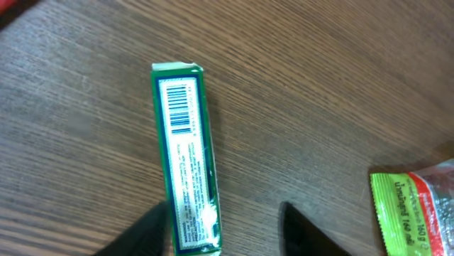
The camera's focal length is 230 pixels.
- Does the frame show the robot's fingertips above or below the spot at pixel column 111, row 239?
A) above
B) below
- A
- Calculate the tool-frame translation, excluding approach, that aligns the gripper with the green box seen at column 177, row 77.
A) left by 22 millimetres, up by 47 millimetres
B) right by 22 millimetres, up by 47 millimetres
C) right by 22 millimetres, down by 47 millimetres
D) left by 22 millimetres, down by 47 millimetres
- A
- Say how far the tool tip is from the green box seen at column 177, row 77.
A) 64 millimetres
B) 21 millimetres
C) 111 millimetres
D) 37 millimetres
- A
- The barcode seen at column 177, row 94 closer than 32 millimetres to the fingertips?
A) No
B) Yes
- A
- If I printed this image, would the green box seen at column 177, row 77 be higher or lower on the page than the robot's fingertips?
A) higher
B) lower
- A
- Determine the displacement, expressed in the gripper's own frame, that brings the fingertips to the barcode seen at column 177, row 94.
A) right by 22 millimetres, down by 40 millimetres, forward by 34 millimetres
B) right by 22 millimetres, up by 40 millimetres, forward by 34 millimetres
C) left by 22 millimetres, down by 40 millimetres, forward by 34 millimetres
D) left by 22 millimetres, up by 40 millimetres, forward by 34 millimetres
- D
